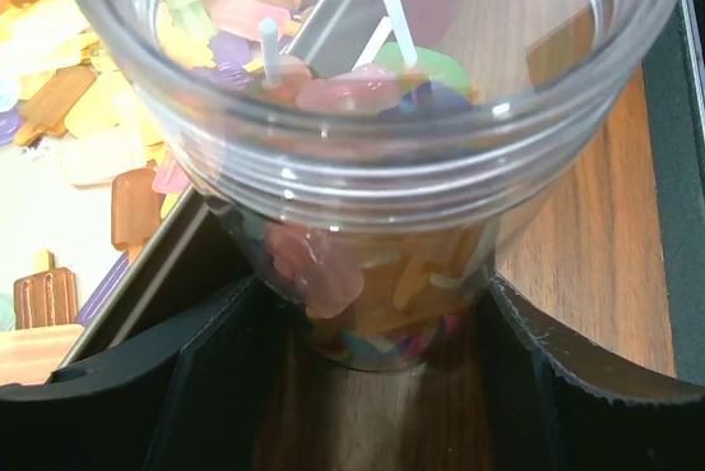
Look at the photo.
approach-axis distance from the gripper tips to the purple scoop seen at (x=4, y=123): 4.8 cm
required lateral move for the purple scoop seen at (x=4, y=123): left
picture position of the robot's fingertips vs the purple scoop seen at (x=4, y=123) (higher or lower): lower
